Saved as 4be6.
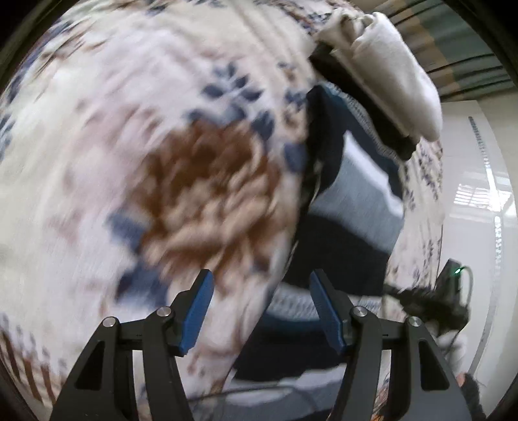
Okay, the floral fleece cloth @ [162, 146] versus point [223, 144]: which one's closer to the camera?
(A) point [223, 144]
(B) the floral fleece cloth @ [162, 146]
B
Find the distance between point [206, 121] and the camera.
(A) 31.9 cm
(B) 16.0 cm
B
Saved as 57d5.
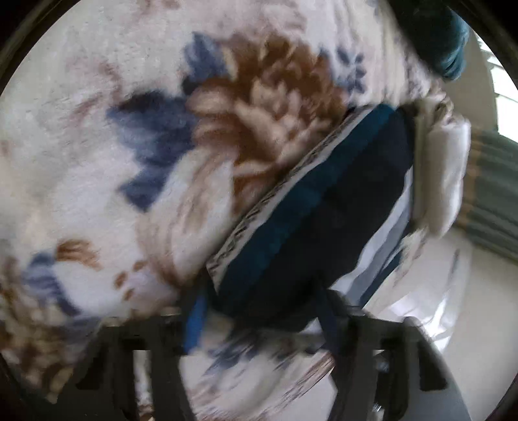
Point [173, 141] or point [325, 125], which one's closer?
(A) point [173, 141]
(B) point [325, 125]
A
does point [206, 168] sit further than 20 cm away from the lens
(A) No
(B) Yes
A
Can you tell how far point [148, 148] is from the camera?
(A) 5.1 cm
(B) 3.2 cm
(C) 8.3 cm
C
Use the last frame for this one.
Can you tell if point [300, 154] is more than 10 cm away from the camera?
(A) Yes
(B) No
A
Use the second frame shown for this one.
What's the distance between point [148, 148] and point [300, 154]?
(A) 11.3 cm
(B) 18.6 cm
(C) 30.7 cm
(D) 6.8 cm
A
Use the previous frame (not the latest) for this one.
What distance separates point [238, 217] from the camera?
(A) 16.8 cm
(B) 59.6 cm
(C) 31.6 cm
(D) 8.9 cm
A
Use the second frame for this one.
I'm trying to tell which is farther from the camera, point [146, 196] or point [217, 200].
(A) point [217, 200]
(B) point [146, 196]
A
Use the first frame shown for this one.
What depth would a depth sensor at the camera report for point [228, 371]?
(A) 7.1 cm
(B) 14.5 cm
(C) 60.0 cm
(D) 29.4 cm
B
